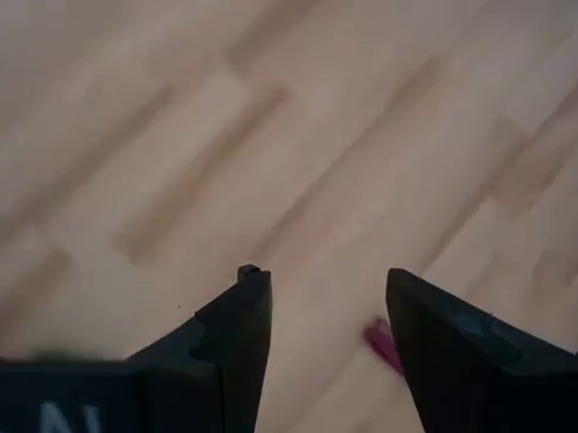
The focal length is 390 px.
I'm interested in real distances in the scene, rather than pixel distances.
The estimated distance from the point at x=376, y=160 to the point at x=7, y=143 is three hundred nine millimetres.
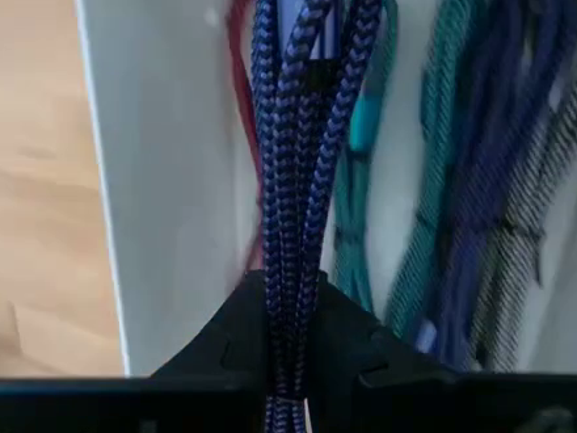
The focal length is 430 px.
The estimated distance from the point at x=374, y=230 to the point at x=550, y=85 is seventy-four millimetres.
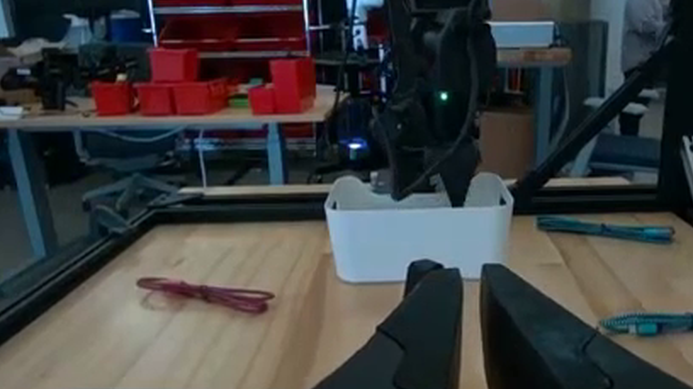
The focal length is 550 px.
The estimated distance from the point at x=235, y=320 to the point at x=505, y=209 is two hundred seventy-nine millimetres.
